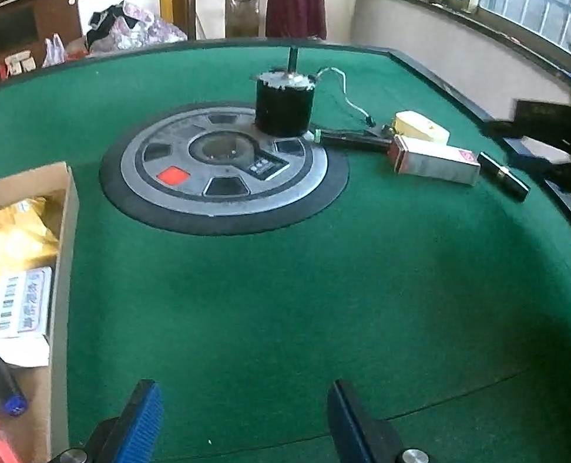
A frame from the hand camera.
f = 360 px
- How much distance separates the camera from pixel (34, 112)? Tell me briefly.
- Pixel (34, 112) lies at roughly 15.4 in from the camera.
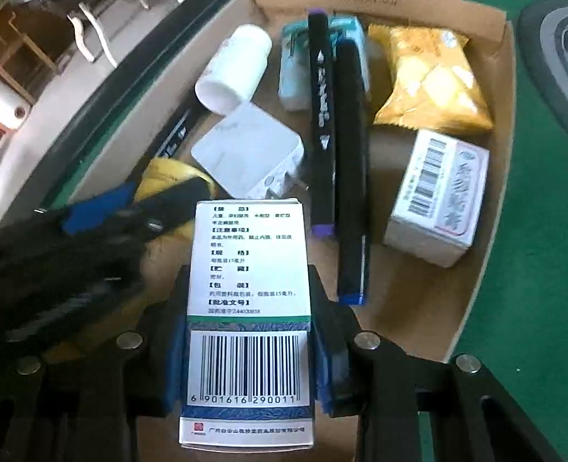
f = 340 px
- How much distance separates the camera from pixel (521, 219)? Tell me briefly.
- Pixel (521, 219) lies at roughly 5.3 in from the camera.
